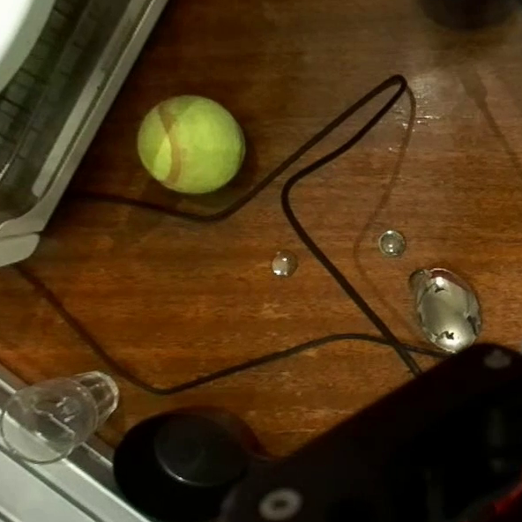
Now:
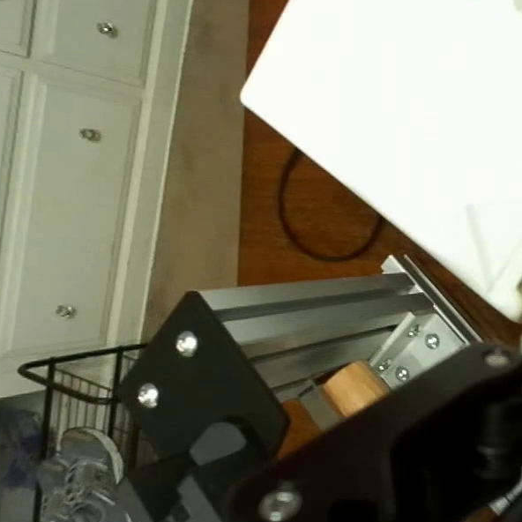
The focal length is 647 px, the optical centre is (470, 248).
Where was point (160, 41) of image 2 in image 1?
out of view
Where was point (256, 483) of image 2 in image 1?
on the gripper
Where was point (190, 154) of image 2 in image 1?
out of view
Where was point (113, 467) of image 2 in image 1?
out of view
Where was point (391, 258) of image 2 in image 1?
out of view
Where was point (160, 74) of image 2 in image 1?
out of view
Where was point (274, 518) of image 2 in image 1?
on the gripper
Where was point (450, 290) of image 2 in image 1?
out of view
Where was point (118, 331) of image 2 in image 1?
out of view
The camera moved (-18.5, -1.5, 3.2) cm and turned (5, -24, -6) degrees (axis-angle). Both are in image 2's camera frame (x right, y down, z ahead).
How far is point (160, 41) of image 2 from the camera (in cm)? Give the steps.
Same point in image 1: out of view, so can't triangulate
Depth ~ 170.0 cm
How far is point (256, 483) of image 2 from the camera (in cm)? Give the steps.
Same point in image 1: it moves with the camera, so can't triangulate
Depth ~ 8.9 cm
